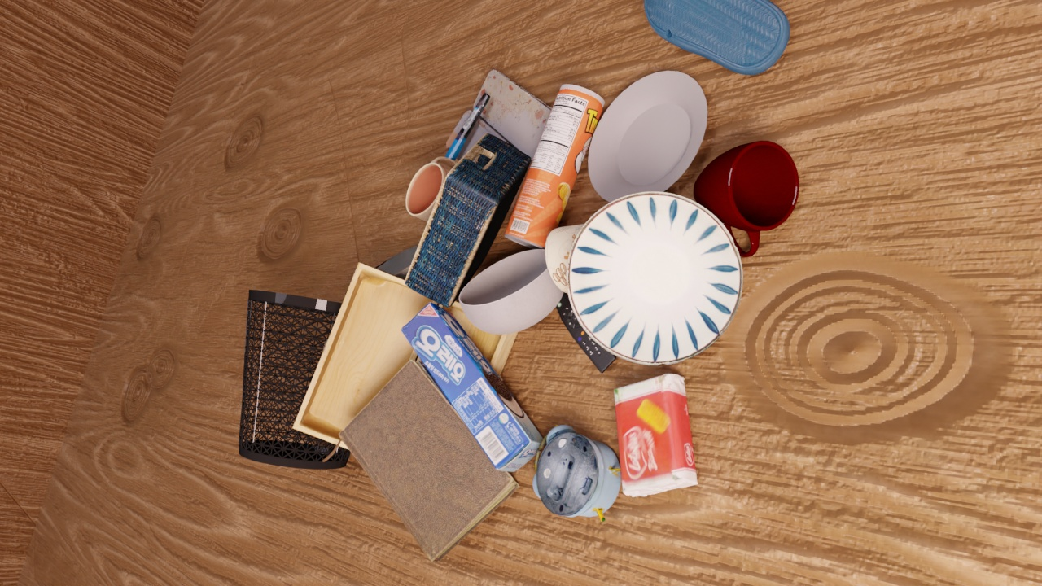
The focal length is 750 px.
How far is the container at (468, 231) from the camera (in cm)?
96.6
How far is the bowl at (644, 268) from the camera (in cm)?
78.4
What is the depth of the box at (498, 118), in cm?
110.6
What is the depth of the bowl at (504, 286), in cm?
93.4
